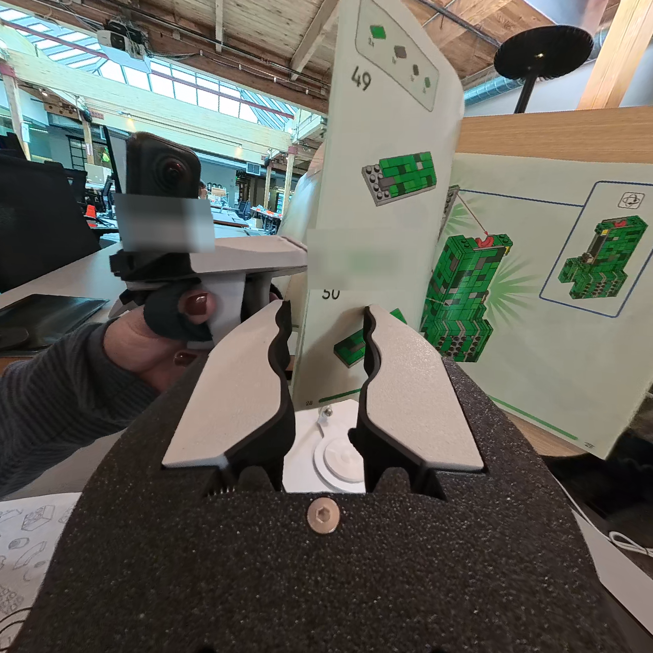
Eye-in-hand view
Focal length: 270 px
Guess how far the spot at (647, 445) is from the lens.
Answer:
Close to 126.4 centimetres.
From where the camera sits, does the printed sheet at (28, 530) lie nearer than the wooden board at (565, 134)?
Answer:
No
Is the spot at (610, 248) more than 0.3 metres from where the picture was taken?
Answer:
No
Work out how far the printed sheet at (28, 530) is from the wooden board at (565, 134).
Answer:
It's about 51.0 centimetres.
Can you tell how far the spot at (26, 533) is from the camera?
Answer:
22.0 centimetres, roughly.
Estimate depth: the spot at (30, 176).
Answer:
Looks like 68.0 centimetres.
